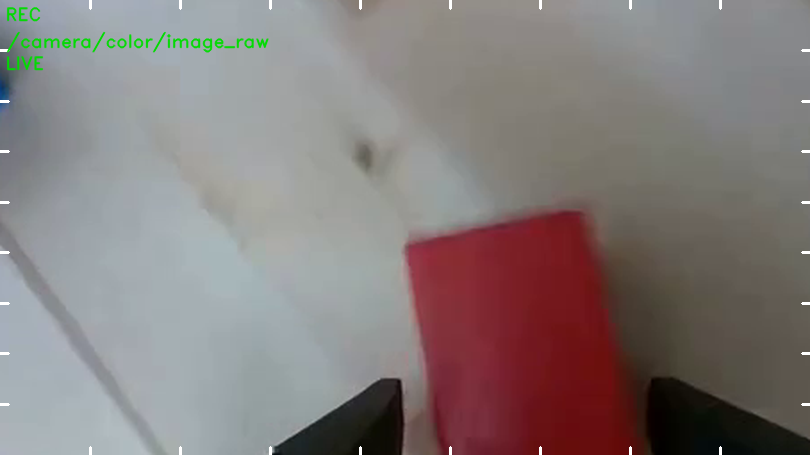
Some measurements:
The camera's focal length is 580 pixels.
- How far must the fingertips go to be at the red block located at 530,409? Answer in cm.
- 2.5 centimeters
